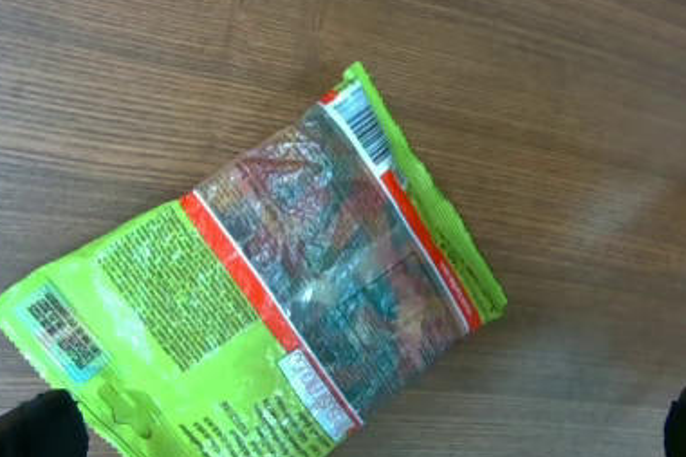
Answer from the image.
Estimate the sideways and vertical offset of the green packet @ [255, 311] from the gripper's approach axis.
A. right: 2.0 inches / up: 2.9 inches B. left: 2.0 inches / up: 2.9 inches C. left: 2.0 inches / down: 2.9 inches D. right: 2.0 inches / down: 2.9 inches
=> C
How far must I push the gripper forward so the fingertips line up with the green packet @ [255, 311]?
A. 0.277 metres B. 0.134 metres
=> B
